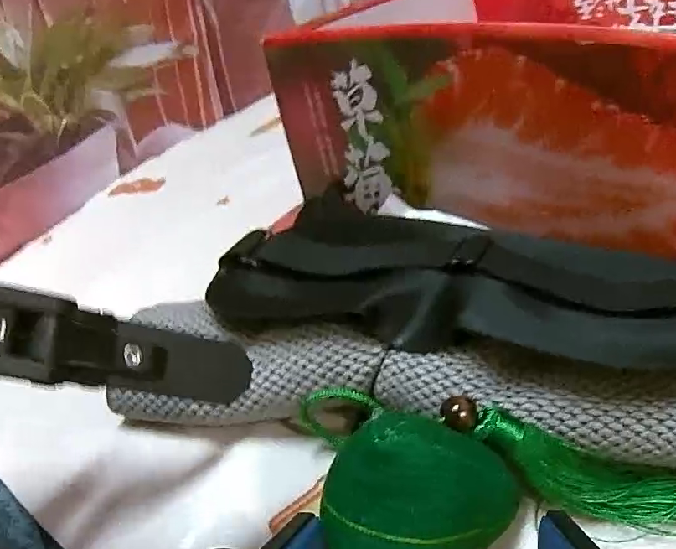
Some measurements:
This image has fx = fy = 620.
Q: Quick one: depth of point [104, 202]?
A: 54.7 cm
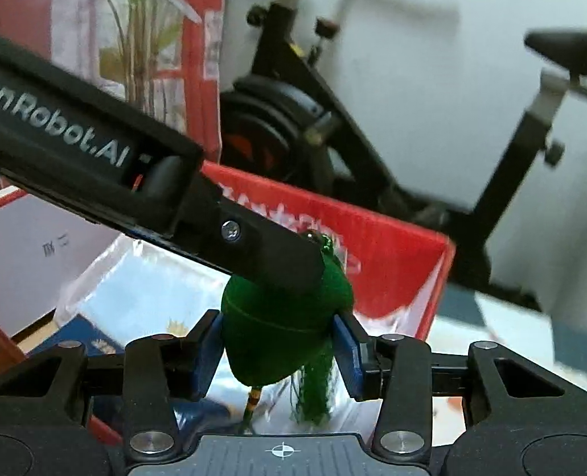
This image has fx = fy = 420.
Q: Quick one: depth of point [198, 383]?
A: 9.5 cm
